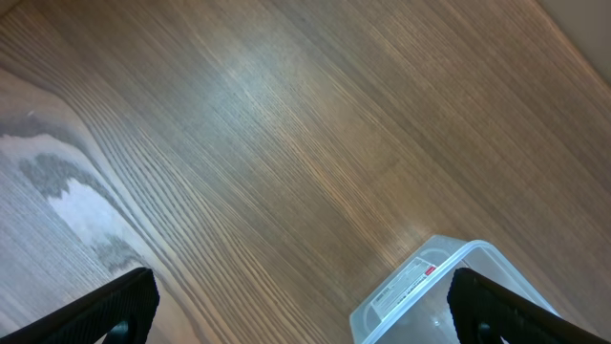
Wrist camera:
Give the end-effector-frame move to the container at <416, 291>, all three parts. A rough figure will do. Say it as you would aloud. eleven centimetres to the right, seventeen centimetres down, fifteen centimetres forward
